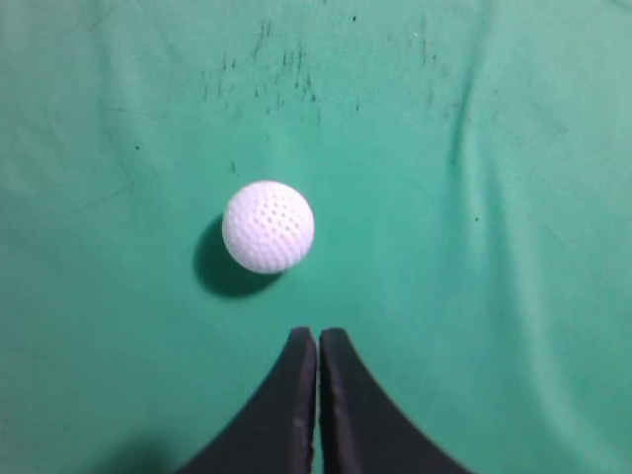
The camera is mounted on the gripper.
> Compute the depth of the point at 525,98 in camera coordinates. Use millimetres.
241 millimetres
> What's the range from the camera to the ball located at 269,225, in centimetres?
19.7 centimetres
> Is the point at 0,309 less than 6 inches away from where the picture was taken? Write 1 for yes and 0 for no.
0
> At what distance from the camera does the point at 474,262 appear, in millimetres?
236 millimetres
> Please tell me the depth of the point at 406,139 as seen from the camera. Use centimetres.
23.9 centimetres
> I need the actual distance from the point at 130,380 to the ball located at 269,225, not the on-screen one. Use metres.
0.108 metres
